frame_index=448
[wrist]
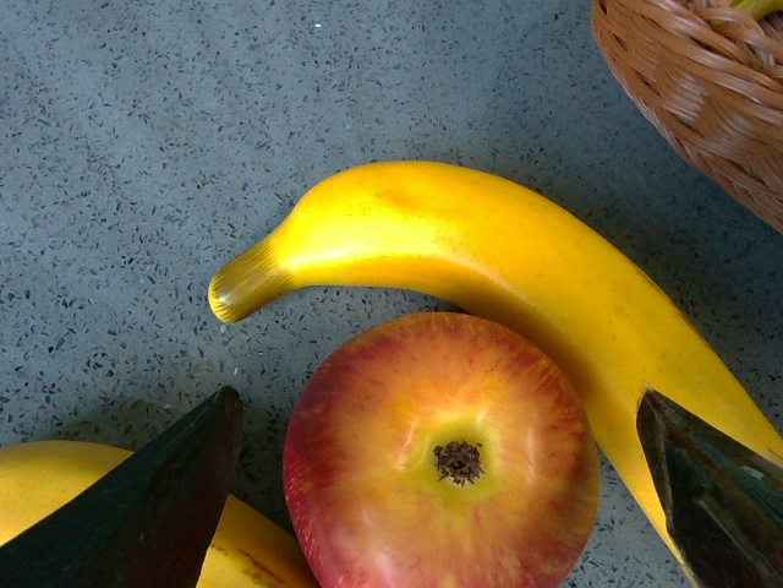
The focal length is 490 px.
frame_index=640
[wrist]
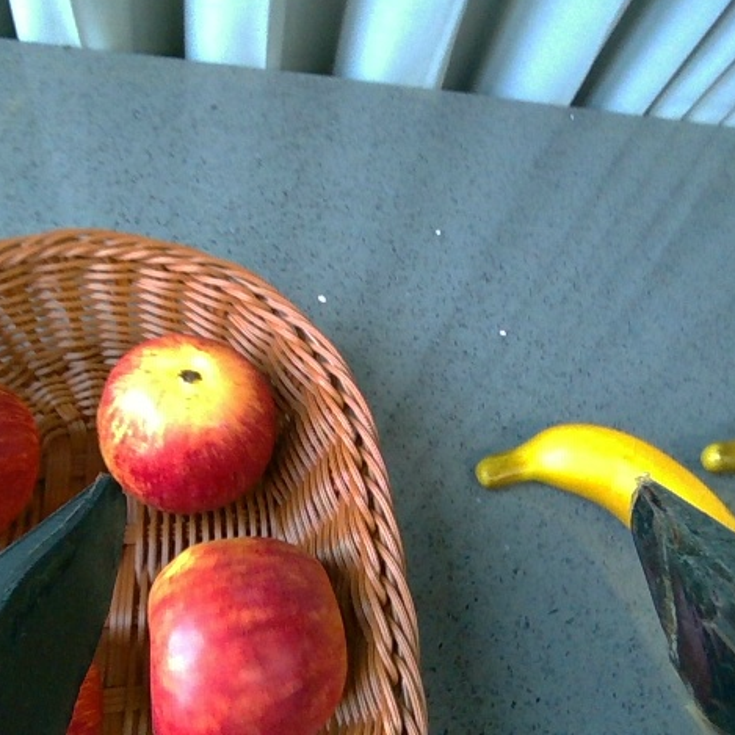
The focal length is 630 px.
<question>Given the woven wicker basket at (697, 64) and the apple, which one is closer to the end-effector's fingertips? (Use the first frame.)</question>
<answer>apple</answer>
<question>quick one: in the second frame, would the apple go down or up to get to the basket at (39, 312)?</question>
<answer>up</answer>
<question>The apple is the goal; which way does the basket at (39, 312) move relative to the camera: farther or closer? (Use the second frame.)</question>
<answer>closer</answer>
